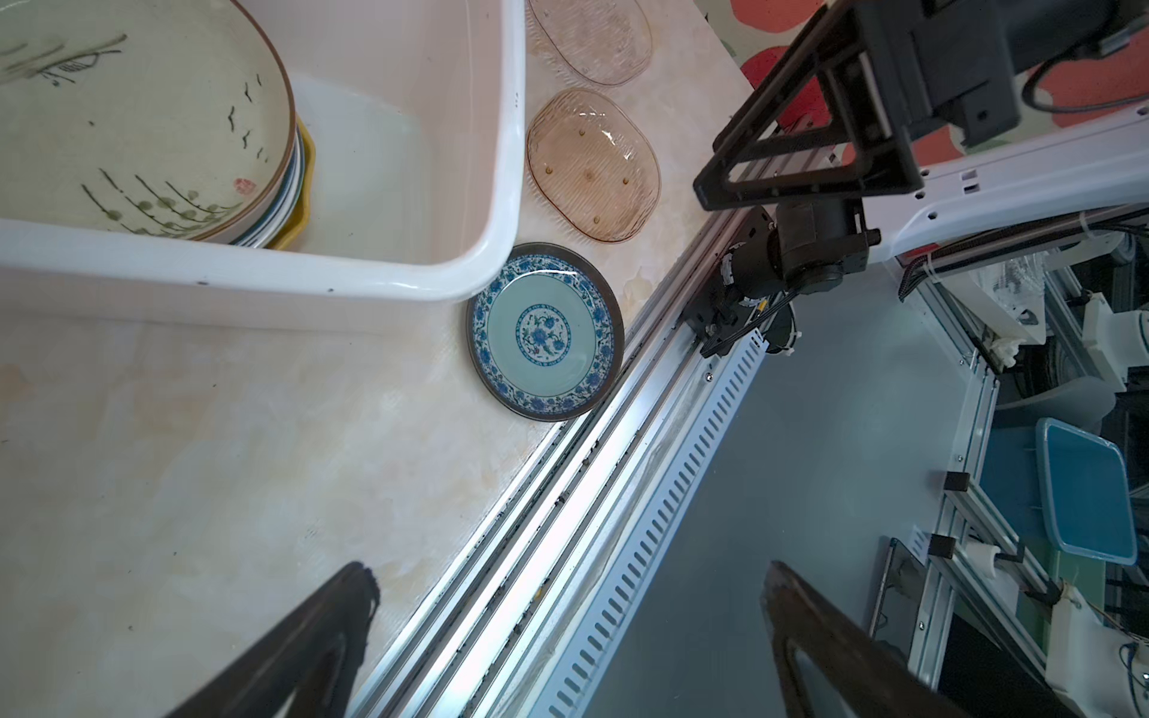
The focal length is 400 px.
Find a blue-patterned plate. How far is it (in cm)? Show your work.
Location: (544, 320)
Opposite edges: (496, 397), (599, 274)
Span in pixels = √((599 - 496)² + (397 - 274)²) = 160 px
Real span ≈ 14.9 cm
Depth = focal length · real span / span in pixels = 400 · 14.9 / 160 = 37.2 cm
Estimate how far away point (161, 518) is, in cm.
24.7
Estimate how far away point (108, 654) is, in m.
0.23
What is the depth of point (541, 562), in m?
0.34
